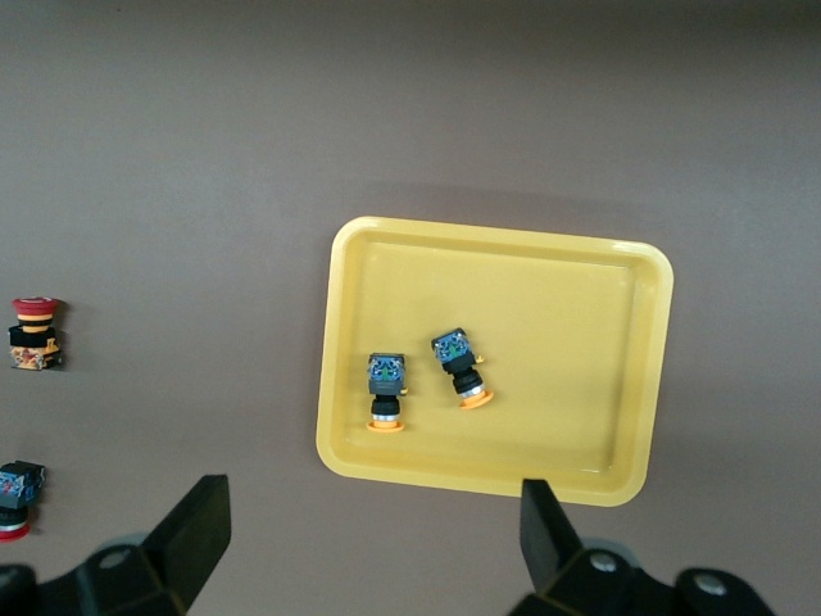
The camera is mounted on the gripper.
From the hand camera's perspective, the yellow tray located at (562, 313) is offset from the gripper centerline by 16mm up.
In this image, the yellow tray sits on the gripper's right.
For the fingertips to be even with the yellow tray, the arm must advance 343mm.
